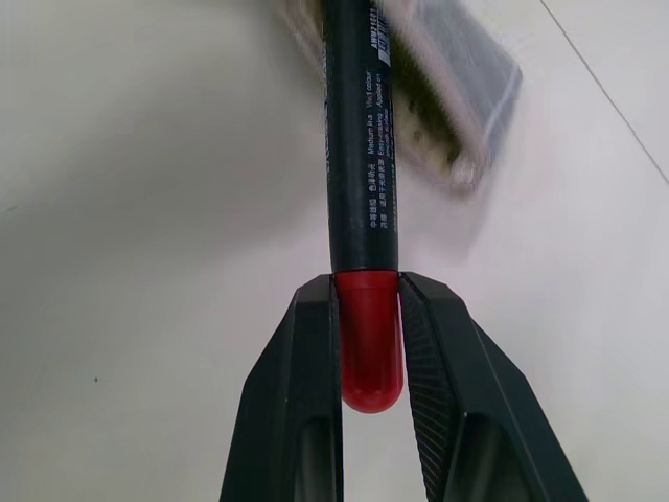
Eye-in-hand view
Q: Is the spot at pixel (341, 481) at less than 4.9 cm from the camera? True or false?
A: False.
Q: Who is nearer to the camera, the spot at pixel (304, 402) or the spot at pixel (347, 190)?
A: The spot at pixel (304, 402).
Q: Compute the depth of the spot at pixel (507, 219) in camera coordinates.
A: 21.6 cm.
